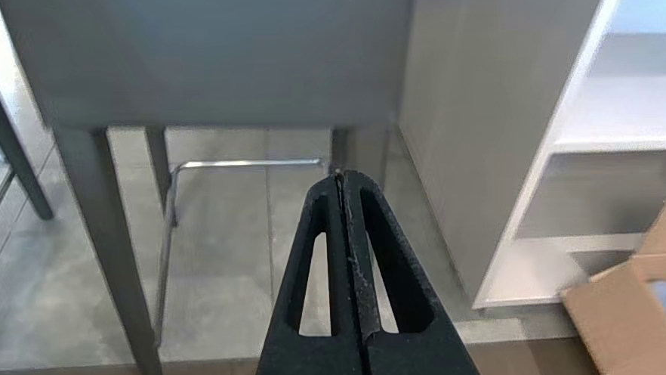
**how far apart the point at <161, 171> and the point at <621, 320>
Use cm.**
Approximately 91.0 centimeters

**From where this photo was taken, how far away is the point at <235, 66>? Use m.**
Approximately 0.485 meters

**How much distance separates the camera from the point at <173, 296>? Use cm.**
Approximately 100.6 centimeters

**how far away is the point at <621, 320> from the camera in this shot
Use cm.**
Approximately 80.9 centimeters

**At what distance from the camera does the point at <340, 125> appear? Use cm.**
Approximately 54.7 centimeters

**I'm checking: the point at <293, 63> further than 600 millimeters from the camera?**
Nope

